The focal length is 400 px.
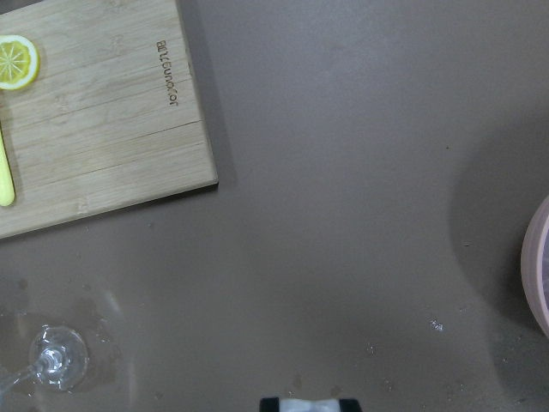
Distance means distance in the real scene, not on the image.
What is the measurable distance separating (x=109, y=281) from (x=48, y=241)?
3.28 inches

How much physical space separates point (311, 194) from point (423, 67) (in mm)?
166

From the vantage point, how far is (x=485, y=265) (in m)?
0.375

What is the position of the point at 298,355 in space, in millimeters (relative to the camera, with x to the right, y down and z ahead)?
(22, 150, 394)

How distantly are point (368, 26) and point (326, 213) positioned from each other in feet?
0.634

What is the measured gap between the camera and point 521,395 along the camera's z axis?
1.199 ft

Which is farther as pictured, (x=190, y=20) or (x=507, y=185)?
(x=190, y=20)

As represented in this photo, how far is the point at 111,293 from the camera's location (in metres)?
0.421

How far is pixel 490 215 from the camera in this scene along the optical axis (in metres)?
0.377

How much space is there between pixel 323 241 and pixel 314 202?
4.0cm

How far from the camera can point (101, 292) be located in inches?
16.64

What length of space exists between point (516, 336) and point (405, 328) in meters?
0.101

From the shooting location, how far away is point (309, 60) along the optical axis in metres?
0.406

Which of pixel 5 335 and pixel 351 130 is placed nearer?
pixel 351 130

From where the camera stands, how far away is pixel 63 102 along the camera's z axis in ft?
1.378

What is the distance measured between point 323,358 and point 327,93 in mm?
264

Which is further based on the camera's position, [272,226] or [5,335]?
[5,335]

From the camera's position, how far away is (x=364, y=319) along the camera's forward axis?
387mm

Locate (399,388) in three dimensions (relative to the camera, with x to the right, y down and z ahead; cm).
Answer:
(11.9, 17.6, 38.0)

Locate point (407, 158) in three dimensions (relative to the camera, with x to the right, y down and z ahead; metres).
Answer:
(0.130, -0.046, 0.389)

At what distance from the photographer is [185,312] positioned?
410mm
